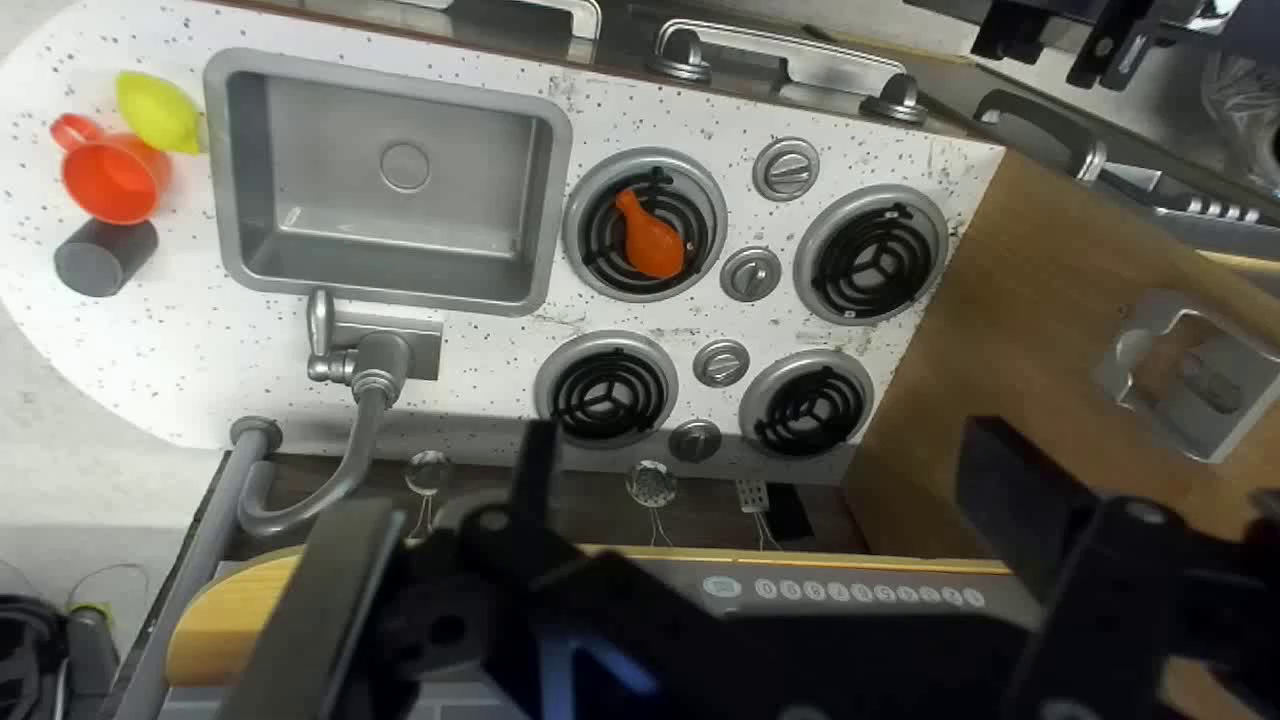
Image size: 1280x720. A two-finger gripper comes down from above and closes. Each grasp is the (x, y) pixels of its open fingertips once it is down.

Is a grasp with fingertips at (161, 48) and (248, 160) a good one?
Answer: No

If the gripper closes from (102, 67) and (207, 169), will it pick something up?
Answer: Yes

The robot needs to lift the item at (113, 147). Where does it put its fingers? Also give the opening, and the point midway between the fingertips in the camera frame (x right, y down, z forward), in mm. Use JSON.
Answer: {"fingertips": [[73, 92], [181, 203]], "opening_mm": 88, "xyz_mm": [-347, -143, 502]}

